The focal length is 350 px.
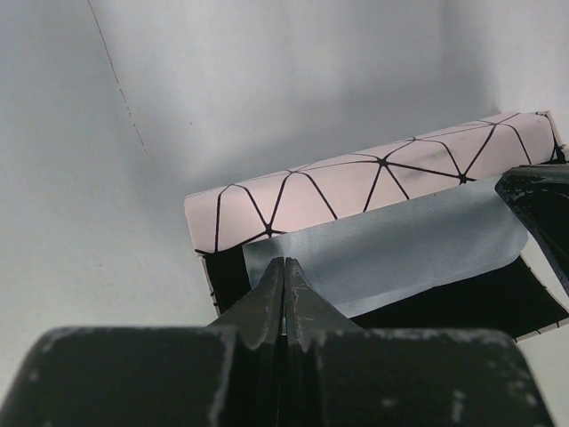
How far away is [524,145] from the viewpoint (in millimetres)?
148

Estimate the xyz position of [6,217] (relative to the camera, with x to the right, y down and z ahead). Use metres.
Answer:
(-0.110, 0.001, 0.135)

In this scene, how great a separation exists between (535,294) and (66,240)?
219mm

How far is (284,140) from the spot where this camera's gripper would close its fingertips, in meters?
0.051

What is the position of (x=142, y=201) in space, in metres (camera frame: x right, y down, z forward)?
(-0.061, -0.006, 0.145)

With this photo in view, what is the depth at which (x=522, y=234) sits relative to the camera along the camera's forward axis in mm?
177

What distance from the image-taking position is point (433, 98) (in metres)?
0.164

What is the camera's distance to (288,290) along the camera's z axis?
0.341ft

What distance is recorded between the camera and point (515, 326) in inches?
6.50

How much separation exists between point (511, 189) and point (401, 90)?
0.211 ft

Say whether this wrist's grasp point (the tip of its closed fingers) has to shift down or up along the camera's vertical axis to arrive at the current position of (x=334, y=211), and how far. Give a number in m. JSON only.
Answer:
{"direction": "up", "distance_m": 0.020}

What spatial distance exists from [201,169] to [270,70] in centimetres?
5.1

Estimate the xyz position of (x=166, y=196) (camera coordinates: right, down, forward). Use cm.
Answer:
(-5.1, -0.8, 14.7)

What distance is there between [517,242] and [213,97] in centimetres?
16.6

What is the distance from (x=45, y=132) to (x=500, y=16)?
206mm

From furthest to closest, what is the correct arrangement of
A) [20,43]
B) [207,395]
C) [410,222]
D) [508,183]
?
1. [410,222]
2. [508,183]
3. [20,43]
4. [207,395]

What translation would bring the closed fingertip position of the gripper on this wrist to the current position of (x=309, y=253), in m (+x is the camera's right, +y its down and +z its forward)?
(0.012, -0.001, 0.013)

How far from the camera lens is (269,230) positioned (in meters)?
0.125

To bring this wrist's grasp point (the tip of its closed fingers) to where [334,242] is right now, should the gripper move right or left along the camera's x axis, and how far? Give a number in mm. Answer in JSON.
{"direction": "right", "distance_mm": 24}

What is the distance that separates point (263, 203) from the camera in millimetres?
125

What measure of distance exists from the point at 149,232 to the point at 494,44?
18.3cm

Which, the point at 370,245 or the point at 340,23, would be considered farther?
the point at 370,245

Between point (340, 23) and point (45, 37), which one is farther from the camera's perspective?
point (340, 23)

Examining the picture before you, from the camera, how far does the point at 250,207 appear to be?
125 millimetres

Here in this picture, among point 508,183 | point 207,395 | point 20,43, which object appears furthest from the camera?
point 508,183

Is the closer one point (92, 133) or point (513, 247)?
point (92, 133)

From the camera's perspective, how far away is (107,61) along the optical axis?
0.132m
